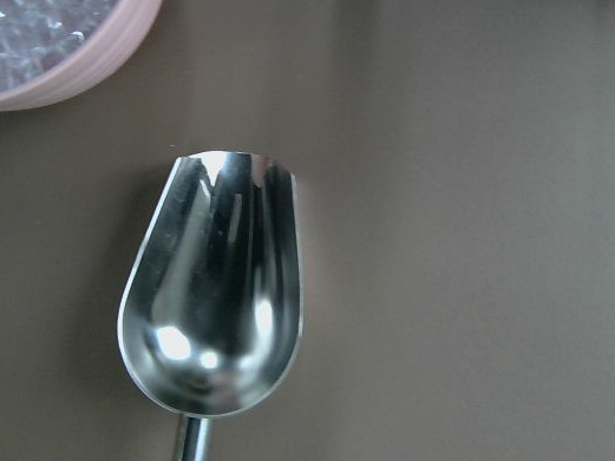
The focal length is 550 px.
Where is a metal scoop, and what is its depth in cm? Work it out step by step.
Pixel: (211, 311)
Endpoints: (210, 152), (210, 425)
Size in pixels = 425 − 152 = 273 px
Physical size ≈ 14.9 cm
Depth = focal length × physical size / size in pixels = 550 × 14.9 / 273 = 30.0 cm
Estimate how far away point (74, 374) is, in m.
0.335
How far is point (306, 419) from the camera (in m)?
0.316
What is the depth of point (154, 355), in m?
0.294
